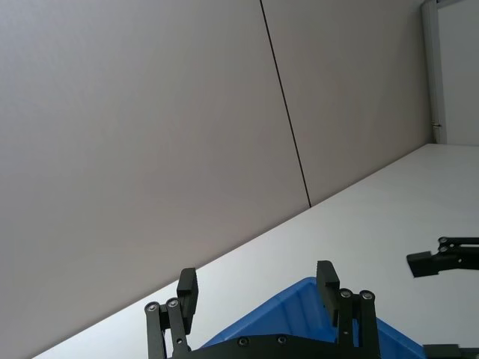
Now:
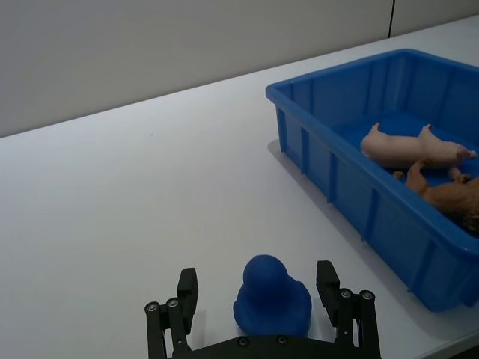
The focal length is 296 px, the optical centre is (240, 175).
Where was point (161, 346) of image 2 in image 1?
on the gripper
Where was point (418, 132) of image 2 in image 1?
out of view
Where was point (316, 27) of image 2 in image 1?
[244, 216]
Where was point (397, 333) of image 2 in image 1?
out of view
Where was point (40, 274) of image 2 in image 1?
out of view
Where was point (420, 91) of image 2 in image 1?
hidden
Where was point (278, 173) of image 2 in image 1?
out of view
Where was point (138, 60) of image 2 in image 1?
[72, 296]
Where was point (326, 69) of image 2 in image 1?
[240, 326]
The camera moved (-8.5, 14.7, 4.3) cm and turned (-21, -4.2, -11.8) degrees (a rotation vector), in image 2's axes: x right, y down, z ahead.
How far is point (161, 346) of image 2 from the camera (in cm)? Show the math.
Match in image 1: it moves with the camera, so can't triangulate
Depth by eye ~ 13.7 cm
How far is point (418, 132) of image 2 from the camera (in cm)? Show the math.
Match in image 1: out of view, so can't triangulate
Depth by eye ~ 31.1 cm
